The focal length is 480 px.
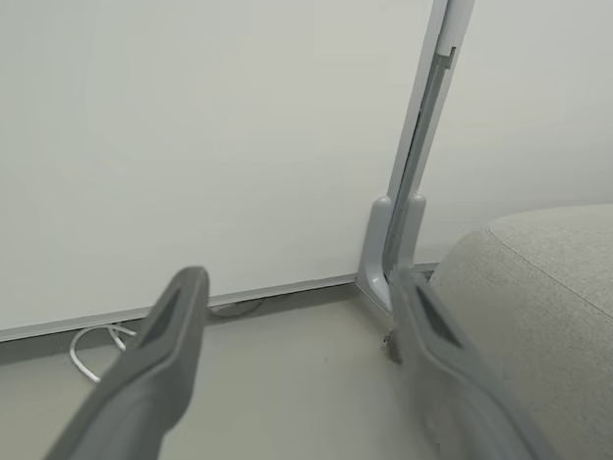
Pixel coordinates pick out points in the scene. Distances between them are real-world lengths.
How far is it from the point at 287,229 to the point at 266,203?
2.64 inches

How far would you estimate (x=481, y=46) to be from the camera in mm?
795

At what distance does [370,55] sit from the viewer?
2.360 feet

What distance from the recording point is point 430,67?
30.89 inches

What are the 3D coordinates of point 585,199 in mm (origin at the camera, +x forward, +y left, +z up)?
(1137, -676, 75)

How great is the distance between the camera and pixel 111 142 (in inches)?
24.50

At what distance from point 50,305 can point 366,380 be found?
50.6 cm

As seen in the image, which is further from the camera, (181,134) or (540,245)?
(181,134)

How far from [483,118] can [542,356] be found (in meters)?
0.531

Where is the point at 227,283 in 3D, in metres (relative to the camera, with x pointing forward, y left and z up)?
(0.812, 0.132, -0.091)

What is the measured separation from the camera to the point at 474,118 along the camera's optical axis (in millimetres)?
868

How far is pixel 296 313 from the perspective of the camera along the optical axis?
92.8 centimetres

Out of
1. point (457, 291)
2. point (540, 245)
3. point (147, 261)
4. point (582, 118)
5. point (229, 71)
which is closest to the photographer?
point (540, 245)

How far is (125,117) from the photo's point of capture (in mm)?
615

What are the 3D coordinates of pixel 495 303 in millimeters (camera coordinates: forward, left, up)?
(529, -213, -82)

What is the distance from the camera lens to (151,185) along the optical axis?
2.205ft

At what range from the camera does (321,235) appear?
850 millimetres

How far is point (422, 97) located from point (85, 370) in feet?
2.274

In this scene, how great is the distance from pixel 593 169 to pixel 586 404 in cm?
83.4

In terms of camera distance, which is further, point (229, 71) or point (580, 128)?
point (580, 128)

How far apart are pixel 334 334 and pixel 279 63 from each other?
0.485 metres

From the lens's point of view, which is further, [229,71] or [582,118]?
[582,118]

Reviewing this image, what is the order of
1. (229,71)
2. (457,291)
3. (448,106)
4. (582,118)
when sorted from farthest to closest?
1. (582,118)
2. (448,106)
3. (229,71)
4. (457,291)
